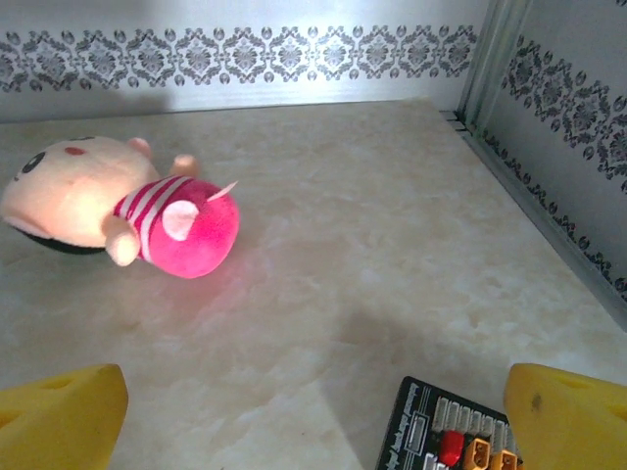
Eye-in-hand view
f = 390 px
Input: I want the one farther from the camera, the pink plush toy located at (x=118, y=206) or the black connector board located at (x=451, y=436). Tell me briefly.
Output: Probably the pink plush toy.
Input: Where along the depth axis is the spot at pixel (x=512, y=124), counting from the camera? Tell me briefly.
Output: It's roughly 52.6 cm from the lens.
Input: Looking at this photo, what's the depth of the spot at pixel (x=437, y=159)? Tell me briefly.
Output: About 46.9 cm from the camera.
